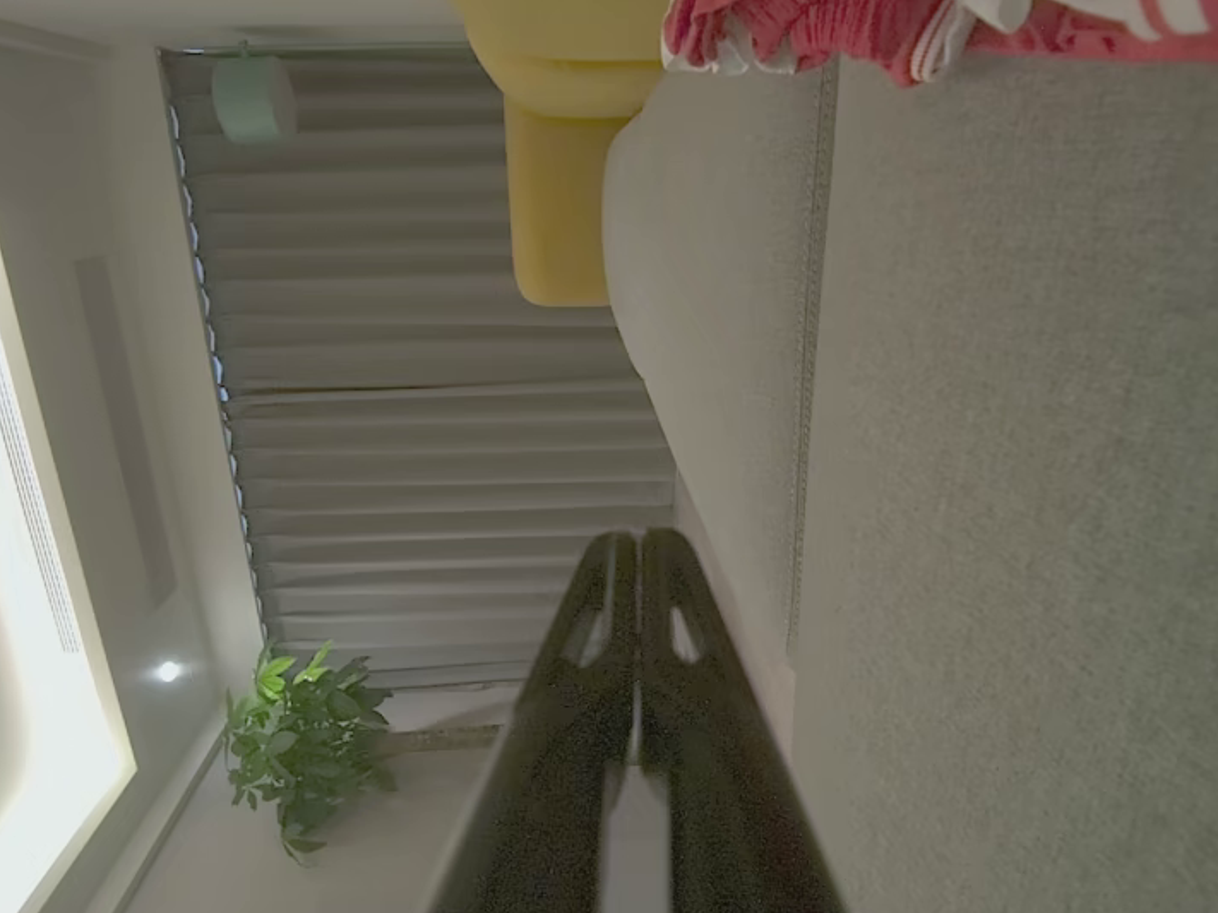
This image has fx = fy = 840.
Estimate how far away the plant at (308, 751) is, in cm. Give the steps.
Real size ≈ 70.8 cm
Opposite edges: (302, 670), (316, 847)
Size in pixels = √((316 − 302)² + (847 − 670)²) = 178 px
Distance from the camera = focal length × real size / size in pixels = 840 × 70.8 / 178 = 334.1 cm
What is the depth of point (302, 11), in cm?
262.2
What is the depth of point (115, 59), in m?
3.238
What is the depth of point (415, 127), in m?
3.438
